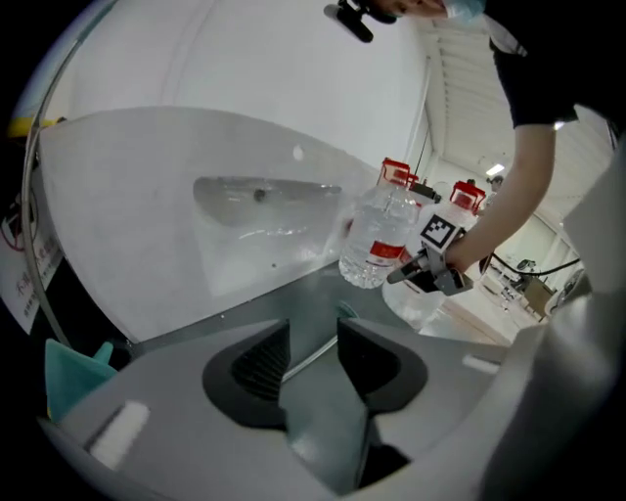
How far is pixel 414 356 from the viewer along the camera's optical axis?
0.05 metres

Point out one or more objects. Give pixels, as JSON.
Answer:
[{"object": "pan", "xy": [73, 368]}]

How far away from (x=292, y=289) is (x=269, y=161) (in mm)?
450

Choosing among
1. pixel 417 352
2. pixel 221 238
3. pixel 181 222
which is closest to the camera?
pixel 417 352

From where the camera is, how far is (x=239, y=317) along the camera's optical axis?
40.4cm

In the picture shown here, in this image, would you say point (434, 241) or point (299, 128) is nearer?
point (434, 241)

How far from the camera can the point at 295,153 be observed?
0.31 meters

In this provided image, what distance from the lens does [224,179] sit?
0.774ft

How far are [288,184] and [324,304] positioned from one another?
1.399 ft

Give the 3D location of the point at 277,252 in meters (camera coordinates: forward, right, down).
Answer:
(0.453, -0.121, 0.012)

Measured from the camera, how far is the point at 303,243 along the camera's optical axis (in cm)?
52.1

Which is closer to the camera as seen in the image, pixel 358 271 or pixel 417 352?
pixel 417 352

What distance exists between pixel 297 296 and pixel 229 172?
45.5 cm

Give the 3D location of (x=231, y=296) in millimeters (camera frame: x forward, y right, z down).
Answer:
(396, -253, 140)

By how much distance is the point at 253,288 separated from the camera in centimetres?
45.4

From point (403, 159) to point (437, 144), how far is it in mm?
3530

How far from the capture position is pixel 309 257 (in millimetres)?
598

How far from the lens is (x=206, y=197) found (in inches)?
9.02
